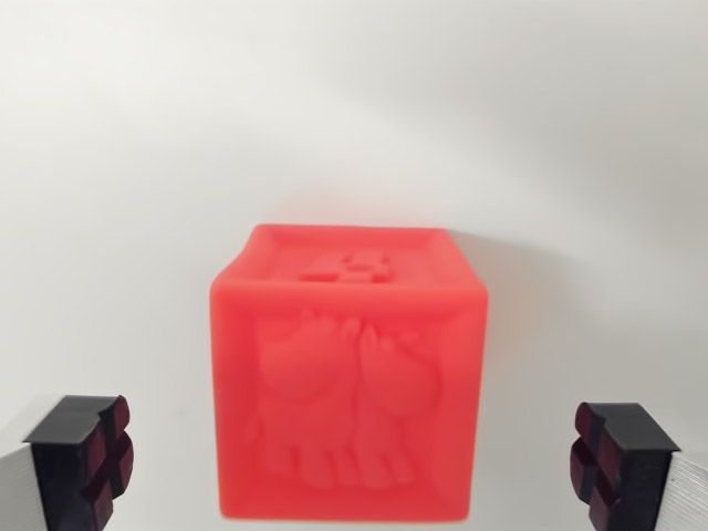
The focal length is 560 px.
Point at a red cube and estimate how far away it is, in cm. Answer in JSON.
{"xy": [347, 329], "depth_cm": 10.8}
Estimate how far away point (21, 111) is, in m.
0.144
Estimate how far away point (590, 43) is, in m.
0.140
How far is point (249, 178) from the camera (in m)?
0.150
